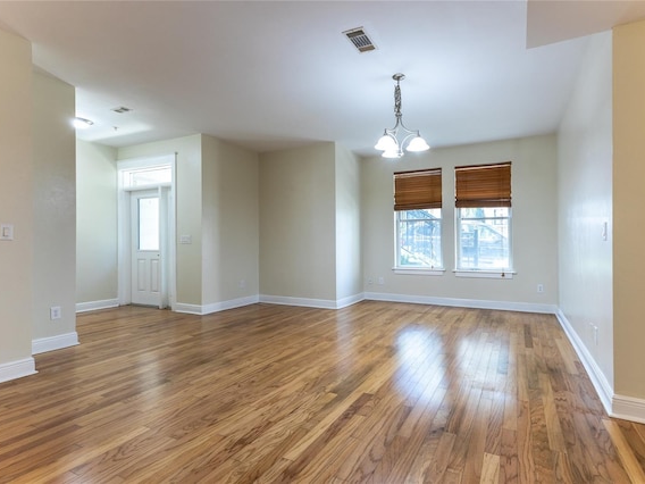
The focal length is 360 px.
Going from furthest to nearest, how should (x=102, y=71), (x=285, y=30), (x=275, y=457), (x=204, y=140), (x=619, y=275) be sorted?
(x=204, y=140)
(x=102, y=71)
(x=285, y=30)
(x=619, y=275)
(x=275, y=457)

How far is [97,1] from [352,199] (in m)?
4.66

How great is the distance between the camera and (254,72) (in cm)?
341

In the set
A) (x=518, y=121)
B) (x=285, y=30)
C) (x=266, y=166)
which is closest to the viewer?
(x=285, y=30)

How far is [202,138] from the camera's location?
5555 millimetres

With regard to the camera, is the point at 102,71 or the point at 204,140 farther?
the point at 204,140

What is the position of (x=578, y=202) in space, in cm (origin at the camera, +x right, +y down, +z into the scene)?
(246, -38, 339)

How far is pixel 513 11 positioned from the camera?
8.10ft

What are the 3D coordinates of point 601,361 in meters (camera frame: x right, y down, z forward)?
(2.02, 0.87, 2.55)

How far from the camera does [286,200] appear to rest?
6.43 meters

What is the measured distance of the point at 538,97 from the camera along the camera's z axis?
3.94m

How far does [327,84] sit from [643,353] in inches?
132

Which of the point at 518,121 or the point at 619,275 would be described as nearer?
the point at 619,275

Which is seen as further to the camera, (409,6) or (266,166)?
(266,166)

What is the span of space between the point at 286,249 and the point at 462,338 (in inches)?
135

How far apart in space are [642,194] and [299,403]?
8.31ft

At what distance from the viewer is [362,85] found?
3682 mm

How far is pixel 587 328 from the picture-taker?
3.05 meters

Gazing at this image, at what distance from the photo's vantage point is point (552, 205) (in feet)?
17.6

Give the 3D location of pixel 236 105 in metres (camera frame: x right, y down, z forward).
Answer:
(-1.02, -1.63, 4.26)

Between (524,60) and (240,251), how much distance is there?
4852mm

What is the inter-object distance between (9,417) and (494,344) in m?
4.07

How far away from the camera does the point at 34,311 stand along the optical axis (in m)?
3.59
